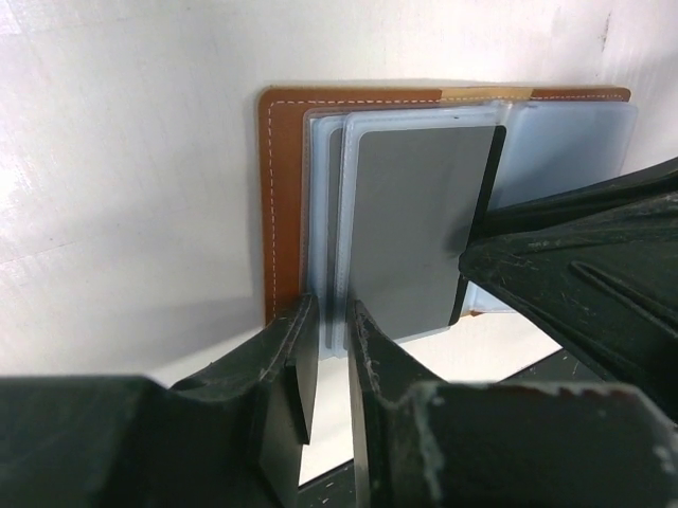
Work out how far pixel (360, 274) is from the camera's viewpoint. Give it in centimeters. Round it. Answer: That's 15 cm.
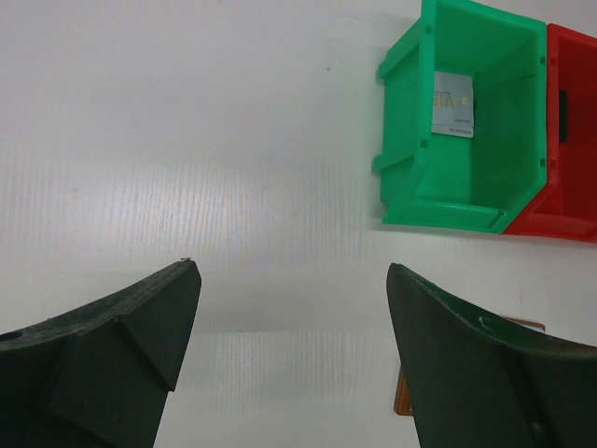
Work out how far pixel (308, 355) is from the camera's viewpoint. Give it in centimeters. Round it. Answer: That's 31 cm.
